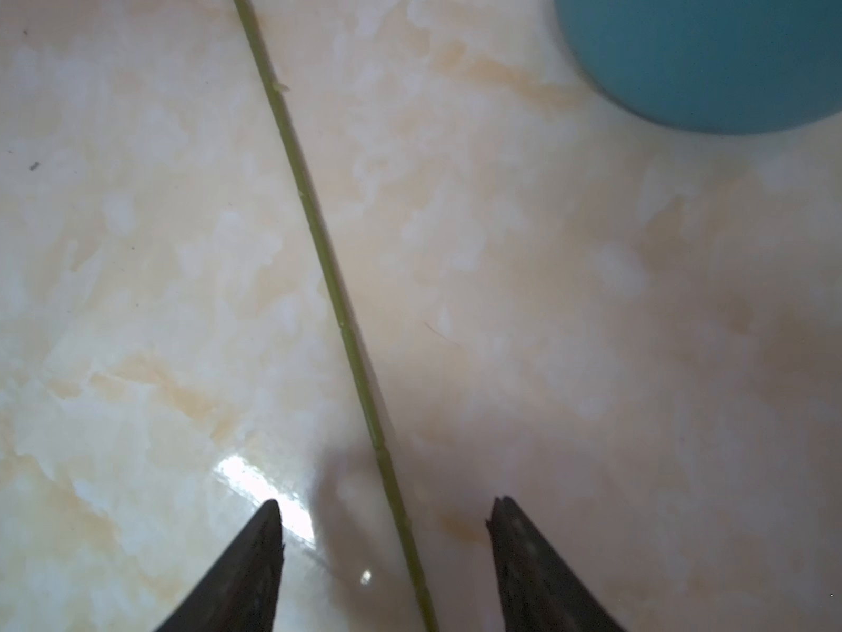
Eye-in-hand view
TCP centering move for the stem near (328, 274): left 0.7in, up 1.8in
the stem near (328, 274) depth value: 4.6in
